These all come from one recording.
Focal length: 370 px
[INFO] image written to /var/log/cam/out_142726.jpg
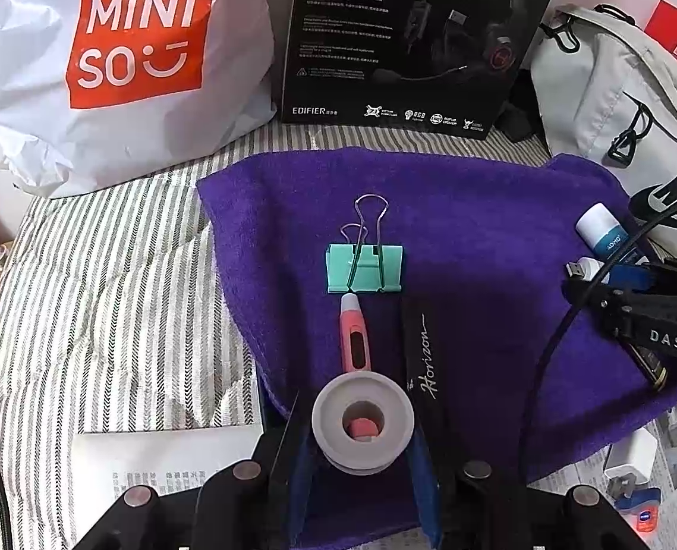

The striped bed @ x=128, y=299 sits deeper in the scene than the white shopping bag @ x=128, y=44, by 4 cm.
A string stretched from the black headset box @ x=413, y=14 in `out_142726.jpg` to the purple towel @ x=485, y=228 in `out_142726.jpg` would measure 18 cm.
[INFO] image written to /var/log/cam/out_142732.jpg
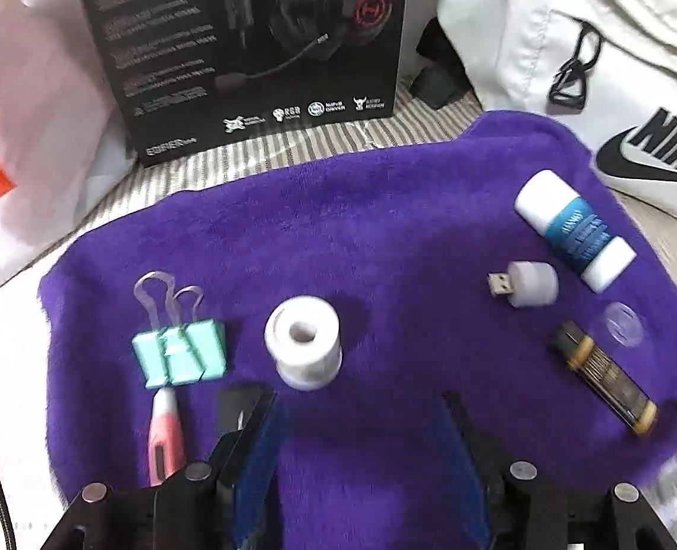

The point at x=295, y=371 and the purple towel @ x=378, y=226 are 10 cm apart.
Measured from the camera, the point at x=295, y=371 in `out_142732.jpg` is 14 cm away.
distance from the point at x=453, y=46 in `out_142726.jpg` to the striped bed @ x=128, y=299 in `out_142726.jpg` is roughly 31 cm
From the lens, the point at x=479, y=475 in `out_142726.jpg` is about 7 cm away.
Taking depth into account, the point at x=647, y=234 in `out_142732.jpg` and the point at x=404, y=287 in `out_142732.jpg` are 22 cm apart.
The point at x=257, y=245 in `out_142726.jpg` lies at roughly 18 cm from the camera.
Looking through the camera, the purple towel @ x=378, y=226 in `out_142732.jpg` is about 21 cm away.
